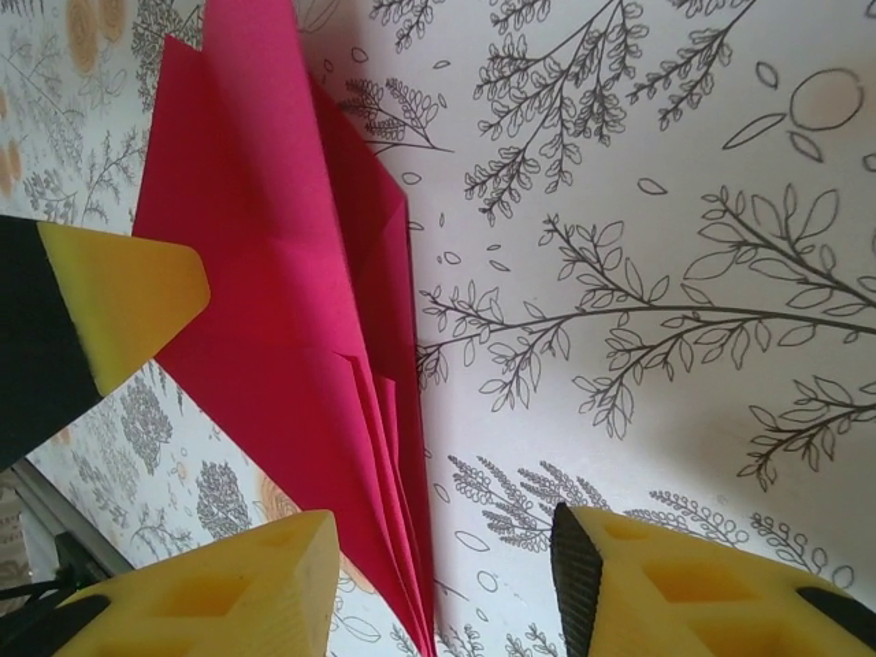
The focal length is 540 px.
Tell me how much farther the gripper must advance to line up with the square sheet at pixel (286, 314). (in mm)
78 millimetres more.
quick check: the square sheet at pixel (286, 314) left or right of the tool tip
The answer is left.
